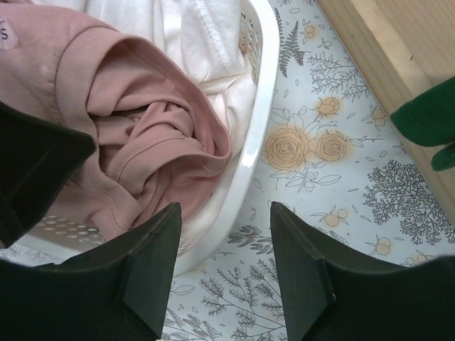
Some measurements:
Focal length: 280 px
Input: How far does the TCP still need to travel forward to reach the level of the white garment at (200, 39)? Measure in mm. Roughly is fine.
Output: About 145 mm, forward only.
Input: Which way, and how far, should the hand shift sideways to be centered on the white garment at (200, 39)? Measure in mm. Roughly is fine.
Output: My estimate is 22 mm to the left.
Input: how far is the hand from the white basket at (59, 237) at the finger tips
Measure in mm. Roughly is fine.
Output: 149 mm.
